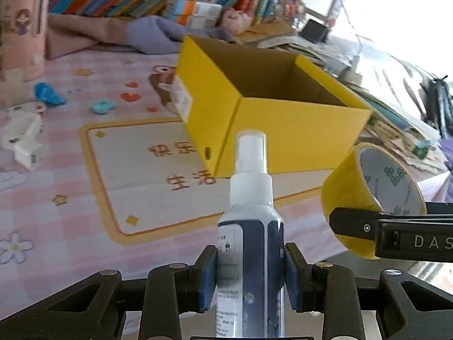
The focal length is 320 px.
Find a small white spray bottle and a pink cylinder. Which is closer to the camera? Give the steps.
Small white spray bottle: pixel (251, 237), depth ≈ 12.4 cm
Pink cylinder: pixel (25, 4), depth ≈ 34.3 cm
Comparison: 12.4 < 34.3
Answer: small white spray bottle
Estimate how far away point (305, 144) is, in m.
0.429
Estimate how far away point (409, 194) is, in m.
0.247
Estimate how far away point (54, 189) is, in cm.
29.8
